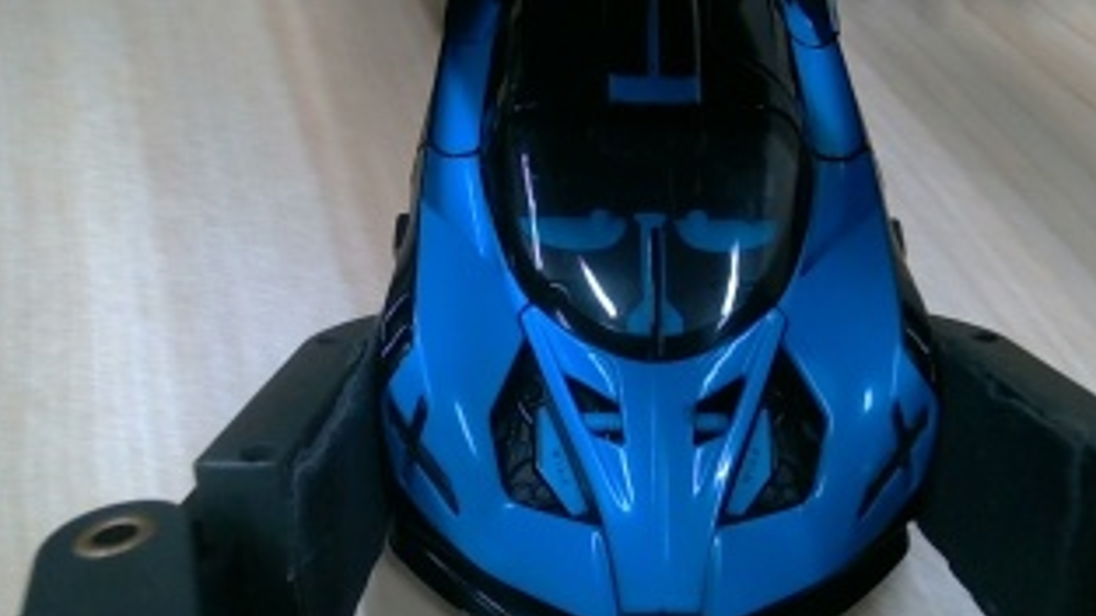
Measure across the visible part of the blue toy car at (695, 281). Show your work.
True size ≈ 5.7 cm
Opposite edges: (397, 281), (912, 281)
Size in pixels = 912 − 397 = 515 px
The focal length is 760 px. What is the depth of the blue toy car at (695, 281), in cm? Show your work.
Distance from the camera = focal length × true size ÷ size in pixels = 760 × 5.7 ÷ 515 = 8.4 cm
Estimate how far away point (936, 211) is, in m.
0.13
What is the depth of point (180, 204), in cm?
13.0
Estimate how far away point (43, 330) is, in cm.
11.8
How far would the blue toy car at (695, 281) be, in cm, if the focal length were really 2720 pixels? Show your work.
Distance from the camera = focal length × true size ÷ size in pixels = 2720 × 5.7 ÷ 515 = 30.1 cm
